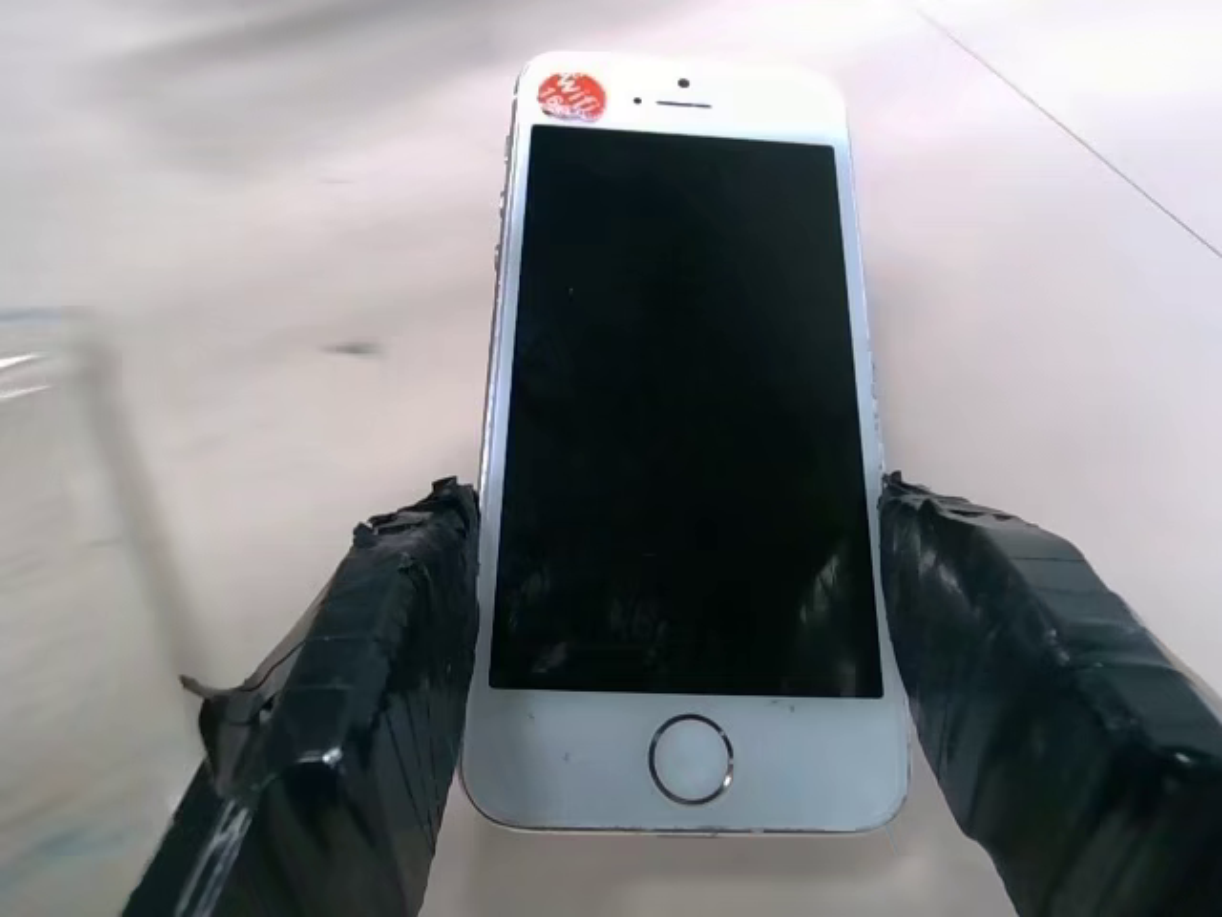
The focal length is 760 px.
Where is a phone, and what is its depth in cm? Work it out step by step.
Pixel: (684, 430)
Edge pixels: (484, 440), (881, 445)
Apparent size = √((881 − 484)² + (445 − 440)²) = 397 px
Real size ≈ 5.6 cm
Depth = focal length × real size / apparent size = 760 × 5.6 / 397 = 10.7 cm
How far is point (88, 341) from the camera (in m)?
0.15
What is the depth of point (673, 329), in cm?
11.2
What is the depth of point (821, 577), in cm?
9.9
